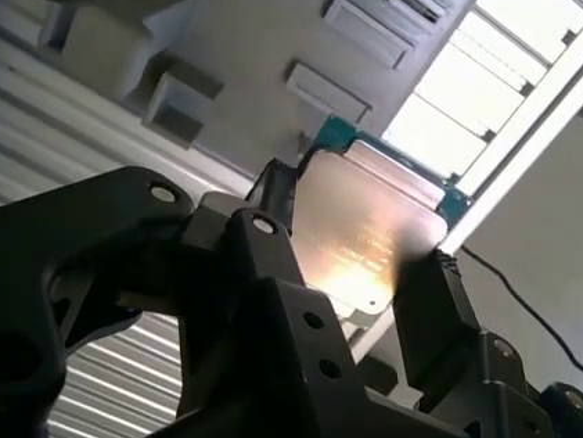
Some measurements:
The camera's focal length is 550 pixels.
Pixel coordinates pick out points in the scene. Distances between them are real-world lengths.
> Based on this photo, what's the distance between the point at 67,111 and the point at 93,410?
302 mm
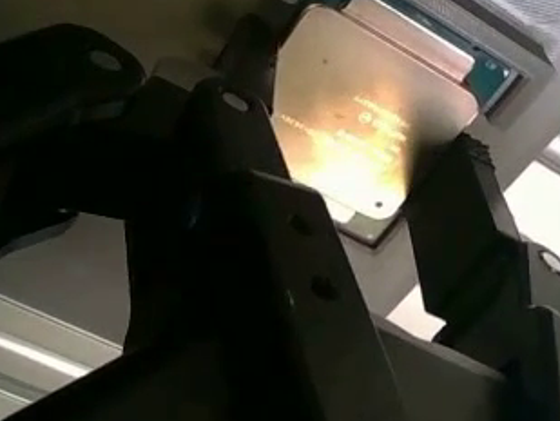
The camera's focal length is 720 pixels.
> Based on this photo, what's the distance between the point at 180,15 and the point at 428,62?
53 mm
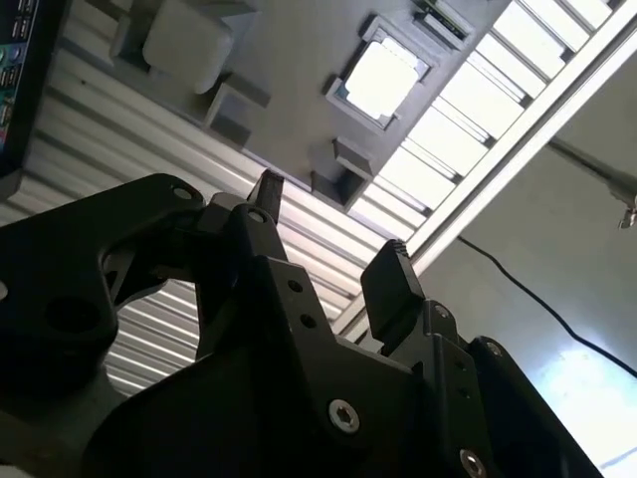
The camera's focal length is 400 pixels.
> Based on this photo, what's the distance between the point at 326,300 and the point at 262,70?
233 mm
